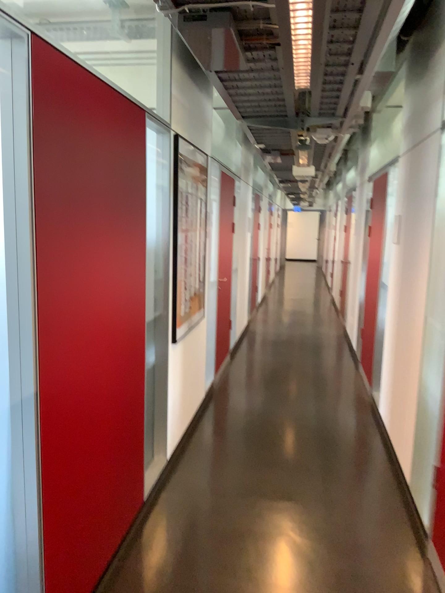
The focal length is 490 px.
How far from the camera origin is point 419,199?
2.92 m

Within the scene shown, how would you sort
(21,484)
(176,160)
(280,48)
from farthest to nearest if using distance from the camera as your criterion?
(176,160), (280,48), (21,484)

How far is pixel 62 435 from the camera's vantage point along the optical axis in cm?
176

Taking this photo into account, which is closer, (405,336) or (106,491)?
(106,491)

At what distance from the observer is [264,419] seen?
13.4 feet

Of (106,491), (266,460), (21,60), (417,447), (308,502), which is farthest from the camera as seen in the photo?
(266,460)

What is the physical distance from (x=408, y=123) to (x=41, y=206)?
2516 mm

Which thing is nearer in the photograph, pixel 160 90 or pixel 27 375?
pixel 27 375

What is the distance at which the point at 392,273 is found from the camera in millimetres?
3715

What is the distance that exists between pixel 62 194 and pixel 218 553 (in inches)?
73.1

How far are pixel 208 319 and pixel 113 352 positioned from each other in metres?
2.36

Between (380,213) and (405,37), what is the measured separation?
5.56 ft

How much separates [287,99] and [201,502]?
2.35 meters

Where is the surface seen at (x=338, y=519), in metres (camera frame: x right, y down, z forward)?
(0.65, 1.27, 2.73)

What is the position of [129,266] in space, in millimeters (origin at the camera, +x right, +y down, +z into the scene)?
(-443, -114, 2381)

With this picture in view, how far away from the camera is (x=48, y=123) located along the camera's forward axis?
1552 millimetres

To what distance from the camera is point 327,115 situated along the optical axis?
3229 mm

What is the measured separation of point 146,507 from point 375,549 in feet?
4.02

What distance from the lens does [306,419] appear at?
13.4 ft

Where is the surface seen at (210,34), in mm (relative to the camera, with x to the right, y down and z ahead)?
(-38, -905, 1749)

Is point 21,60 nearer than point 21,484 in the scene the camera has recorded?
Yes

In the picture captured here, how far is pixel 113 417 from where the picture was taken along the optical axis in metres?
2.29

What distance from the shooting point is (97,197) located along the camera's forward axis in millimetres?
1938
